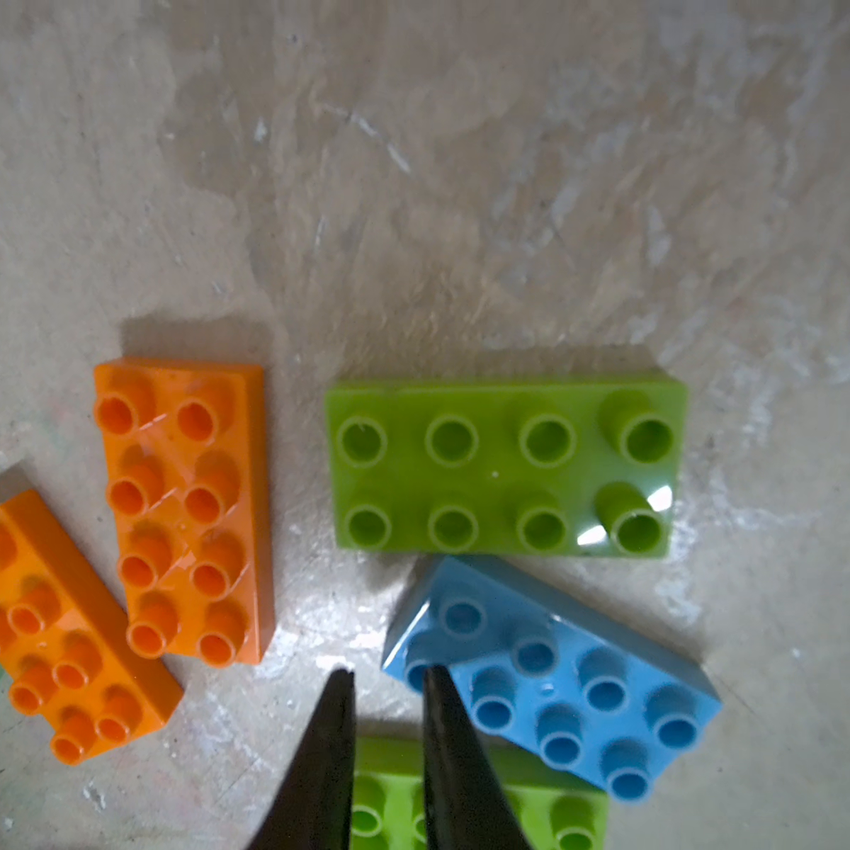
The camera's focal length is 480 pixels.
Input: Would you need to subtract from the light blue two-by-four brick at (554, 685)'s x-coordinate to reach the centre's x?
Output: yes
Input: To find the light blue two-by-four brick at (554, 685) in a copy of this photo rotated 180 degrees, should you look on the left or right?
Output: left
Input: Turn the image a quarter turn counterclockwise. Which of the studs-up lime two-by-four at (506, 467) or the light blue two-by-four brick at (554, 685) would then be further left?
Output: the studs-up lime two-by-four
